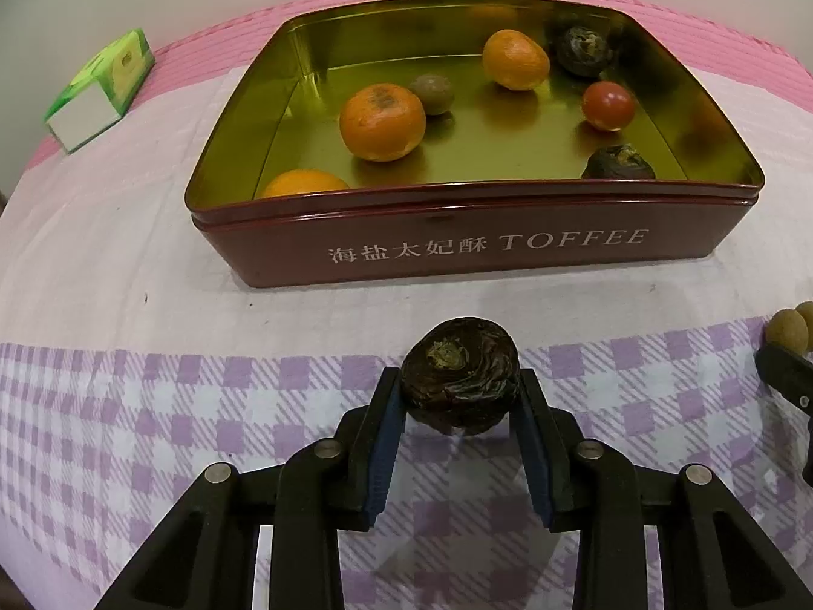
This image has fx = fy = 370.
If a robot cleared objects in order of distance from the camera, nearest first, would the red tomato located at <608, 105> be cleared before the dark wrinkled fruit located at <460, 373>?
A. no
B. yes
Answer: A. no
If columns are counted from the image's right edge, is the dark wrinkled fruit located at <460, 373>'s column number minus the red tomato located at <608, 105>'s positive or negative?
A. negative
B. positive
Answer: B. positive
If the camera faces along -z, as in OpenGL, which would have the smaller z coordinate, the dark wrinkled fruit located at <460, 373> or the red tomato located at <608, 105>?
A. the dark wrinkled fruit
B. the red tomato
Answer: B. the red tomato
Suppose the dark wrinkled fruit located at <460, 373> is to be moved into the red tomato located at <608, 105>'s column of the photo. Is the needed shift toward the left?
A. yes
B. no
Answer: B. no
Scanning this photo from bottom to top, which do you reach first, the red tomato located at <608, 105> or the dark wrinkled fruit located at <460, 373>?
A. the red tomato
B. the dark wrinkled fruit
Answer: B. the dark wrinkled fruit
